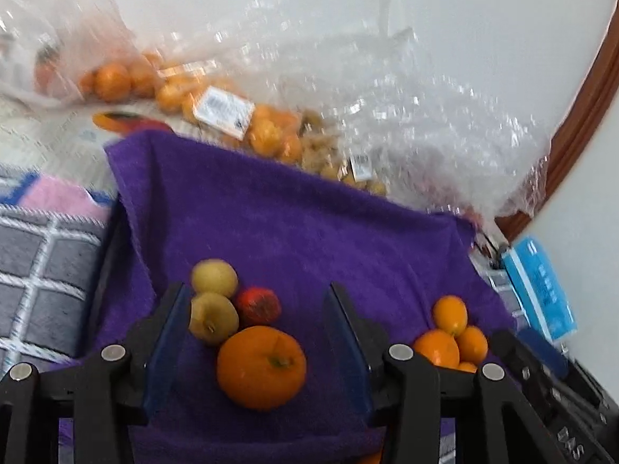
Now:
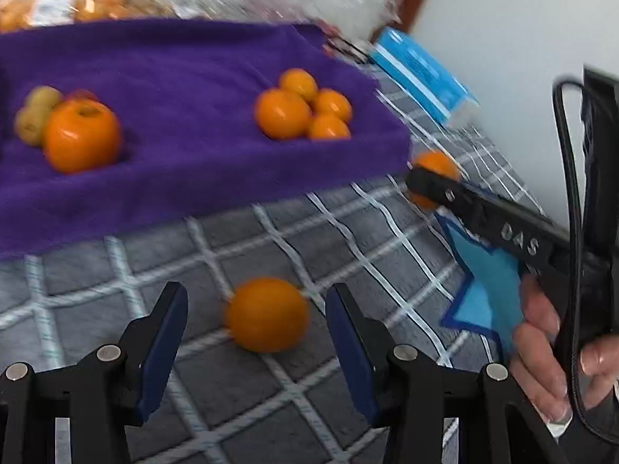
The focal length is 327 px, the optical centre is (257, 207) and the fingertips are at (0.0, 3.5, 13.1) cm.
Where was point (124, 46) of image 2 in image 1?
[297, 203]
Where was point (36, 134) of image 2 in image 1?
[208, 335]
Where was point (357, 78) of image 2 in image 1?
[500, 314]
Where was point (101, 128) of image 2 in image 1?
[291, 382]
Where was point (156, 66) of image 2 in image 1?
[326, 244]
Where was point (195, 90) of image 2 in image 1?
[363, 298]
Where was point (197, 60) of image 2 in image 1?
[365, 247]
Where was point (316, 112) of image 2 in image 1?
[462, 355]
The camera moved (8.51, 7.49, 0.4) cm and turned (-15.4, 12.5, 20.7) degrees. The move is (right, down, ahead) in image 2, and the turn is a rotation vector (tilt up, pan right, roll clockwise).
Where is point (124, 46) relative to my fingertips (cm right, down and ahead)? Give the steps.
Same point in image 1: (297, 203)
Lens distortion: too large to triangulate
Depth ≈ 26.1 cm
Right of the camera ≈ -12.4 cm
Down from the camera ≈ -15.0 cm
From the fingertips = (right, down, depth) - fingertips = (-12.4, -15.0, 26.1) - (0.0, 3.5, 13.1) = (-12.4, -18.5, 13.0) cm
Between the fingers? no
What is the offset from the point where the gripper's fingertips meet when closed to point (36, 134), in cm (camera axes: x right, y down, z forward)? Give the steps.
Same point in image 1: (208, 335)
Lens distortion: too large to triangulate
Depth ≈ 15.5 cm
Right of the camera ≈ -12.8 cm
Down from the camera ≈ -4.2 cm
From the fingertips = (right, down, depth) - fingertips = (-12.8, -4.2, 15.5) - (0.0, 3.5, 13.1) = (-12.8, -7.7, 2.4) cm
Between the fingers? no
